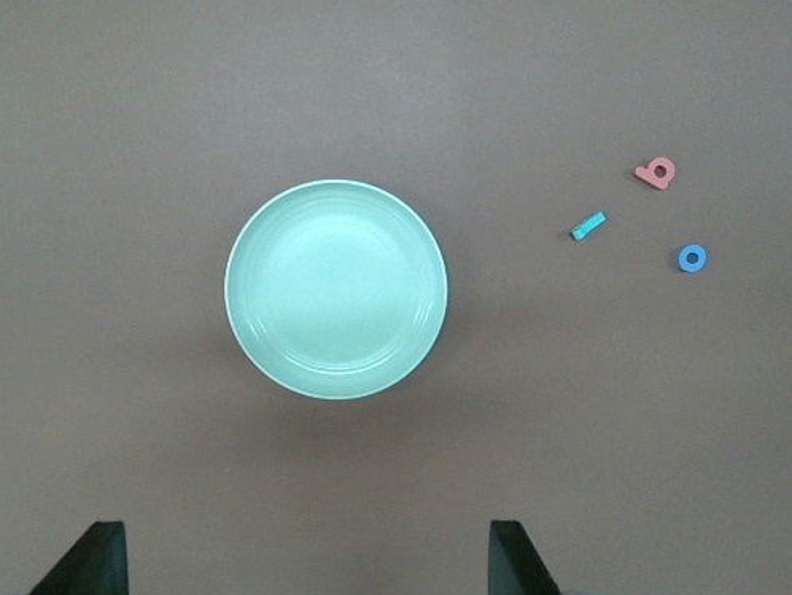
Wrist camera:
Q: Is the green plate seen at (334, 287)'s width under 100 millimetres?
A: no
